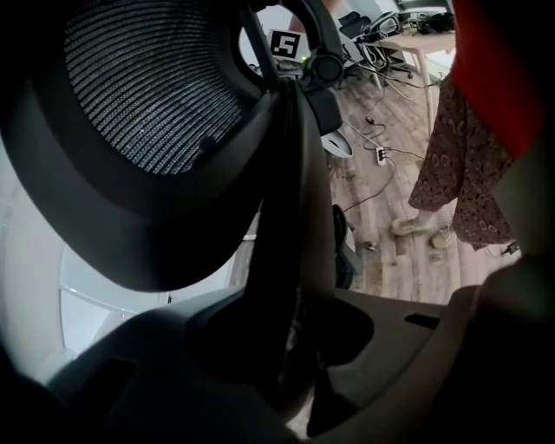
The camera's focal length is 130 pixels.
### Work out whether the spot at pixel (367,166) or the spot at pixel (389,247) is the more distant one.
The spot at pixel (367,166) is the more distant one.

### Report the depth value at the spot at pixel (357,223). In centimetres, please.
88.5 cm or so.

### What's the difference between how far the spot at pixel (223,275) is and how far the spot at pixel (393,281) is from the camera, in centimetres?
119.8 cm, approximately.

